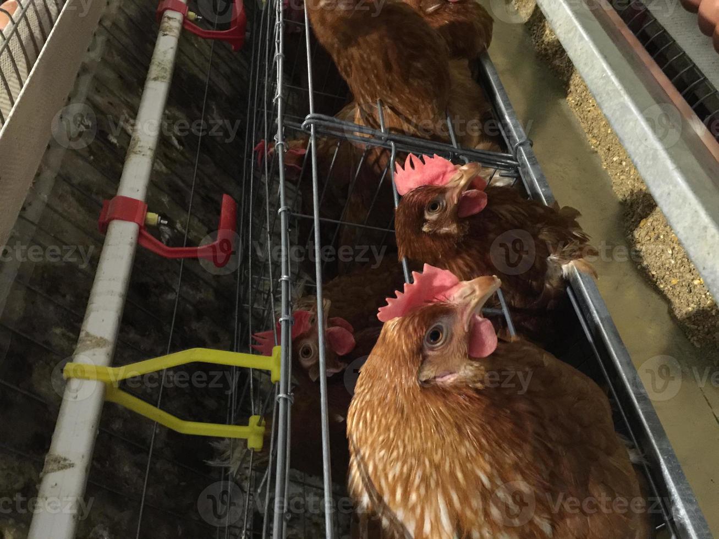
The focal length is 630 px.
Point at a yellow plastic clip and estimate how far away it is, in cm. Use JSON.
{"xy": [175, 361], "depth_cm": 41.4}
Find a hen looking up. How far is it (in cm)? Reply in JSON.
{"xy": [487, 231], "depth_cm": 51.2}
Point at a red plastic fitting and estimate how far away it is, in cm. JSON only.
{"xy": [159, 248], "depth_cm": 49.1}
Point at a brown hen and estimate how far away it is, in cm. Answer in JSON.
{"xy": [340, 352], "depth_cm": 51.0}
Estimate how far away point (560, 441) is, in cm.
39.7
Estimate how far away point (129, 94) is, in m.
0.68
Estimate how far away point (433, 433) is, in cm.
38.5
